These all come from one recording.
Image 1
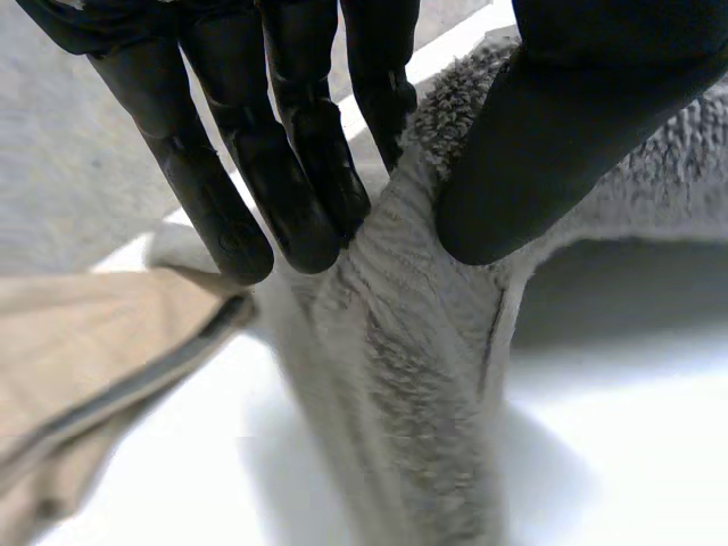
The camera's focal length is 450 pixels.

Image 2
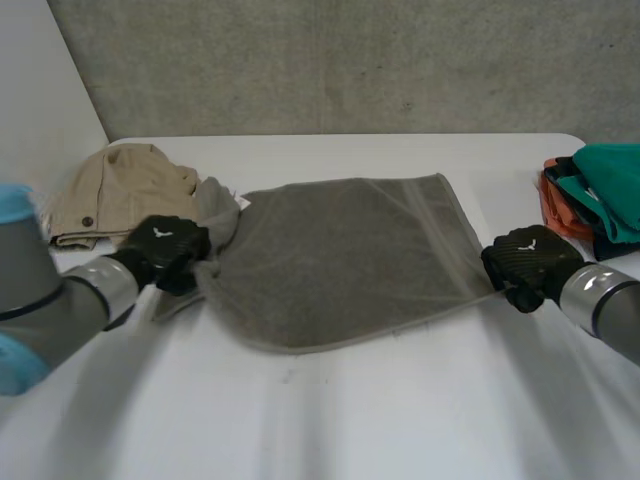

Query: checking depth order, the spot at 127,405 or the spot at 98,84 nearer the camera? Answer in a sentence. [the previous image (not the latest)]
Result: The spot at 127,405 is in front.
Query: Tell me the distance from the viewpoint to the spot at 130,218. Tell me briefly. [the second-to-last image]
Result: Close to 573 millimeters.
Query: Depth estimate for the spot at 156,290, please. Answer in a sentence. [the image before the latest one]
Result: I'd estimate 281 millimeters.
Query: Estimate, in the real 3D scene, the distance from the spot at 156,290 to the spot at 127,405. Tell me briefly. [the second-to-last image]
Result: About 72 millimeters.
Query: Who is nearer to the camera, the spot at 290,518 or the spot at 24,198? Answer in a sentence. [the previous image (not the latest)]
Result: The nearer one is the spot at 290,518.
